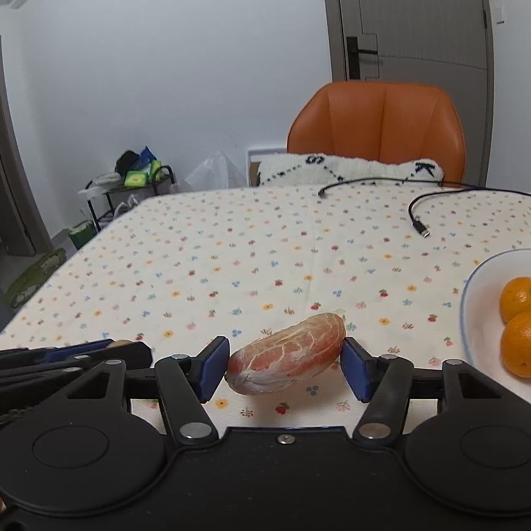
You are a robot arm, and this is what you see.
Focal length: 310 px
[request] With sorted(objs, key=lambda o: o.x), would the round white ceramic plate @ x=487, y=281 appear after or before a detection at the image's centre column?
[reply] after
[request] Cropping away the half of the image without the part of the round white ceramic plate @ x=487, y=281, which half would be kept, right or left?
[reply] right
